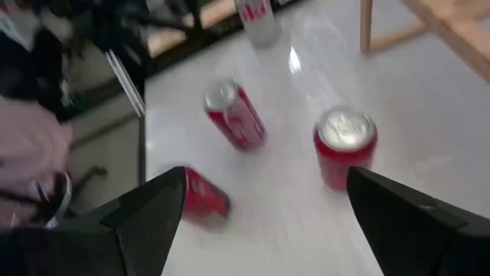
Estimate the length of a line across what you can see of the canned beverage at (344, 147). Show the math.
Physical size ≈ 5.9 cm
Edge pixels: (314, 140), (372, 155)
Apparent size = √((372 − 314)² + (155 − 140)²) = 60 px
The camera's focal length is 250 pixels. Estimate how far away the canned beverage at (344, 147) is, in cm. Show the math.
Distance from the camera = focal length × physical size / apparent size = 250 × 5.9 / 60 = 24.6 cm
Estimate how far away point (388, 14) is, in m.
0.47
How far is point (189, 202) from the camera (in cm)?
30.1
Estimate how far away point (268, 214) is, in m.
0.37
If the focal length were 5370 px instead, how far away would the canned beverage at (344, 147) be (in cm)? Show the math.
Distance from the camera = focal length × physical size / apparent size = 5370 × 5.9 / 60 = 528.1 cm
